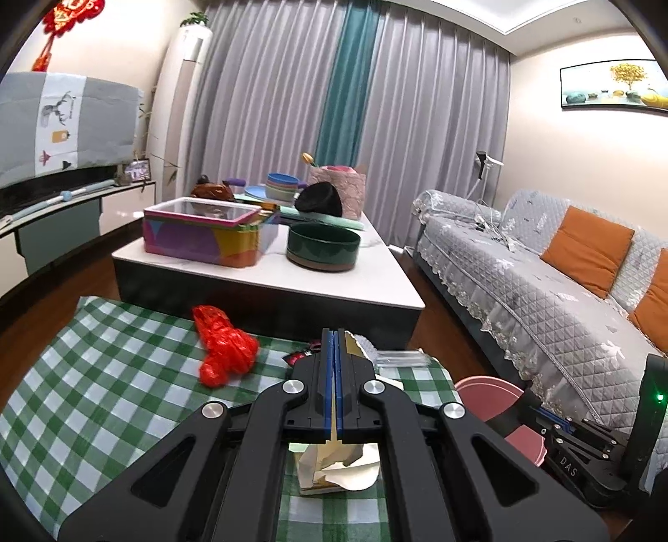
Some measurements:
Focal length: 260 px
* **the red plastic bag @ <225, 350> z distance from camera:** 294 mm
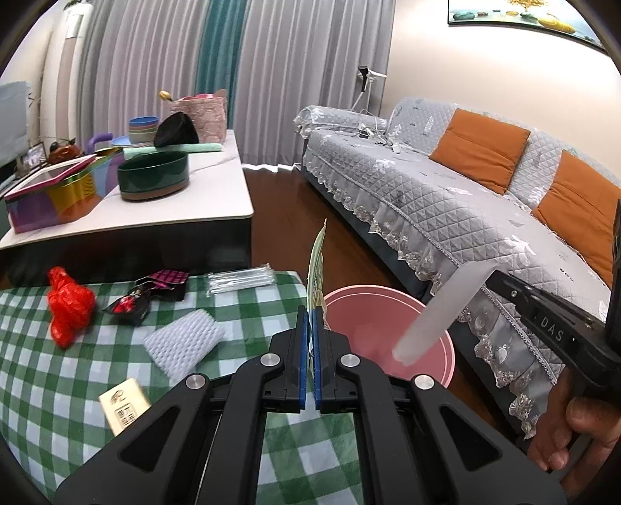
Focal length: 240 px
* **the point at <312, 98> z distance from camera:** 1811 mm
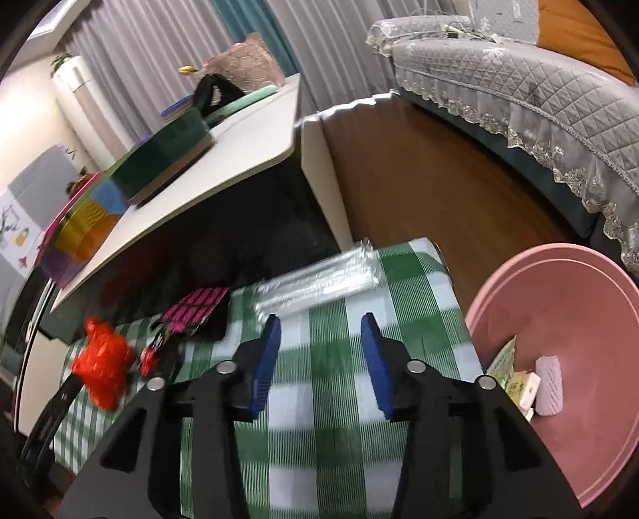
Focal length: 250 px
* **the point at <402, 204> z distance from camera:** 688 mm
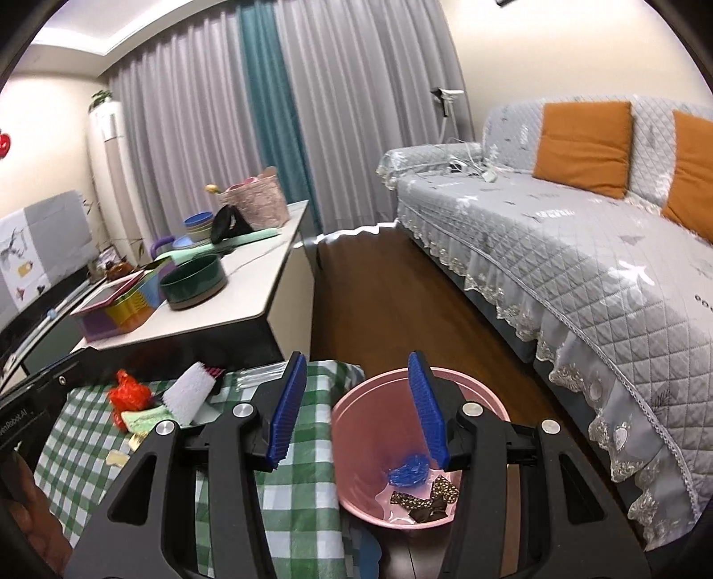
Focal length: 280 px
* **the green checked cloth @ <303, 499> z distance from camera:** 218 mm
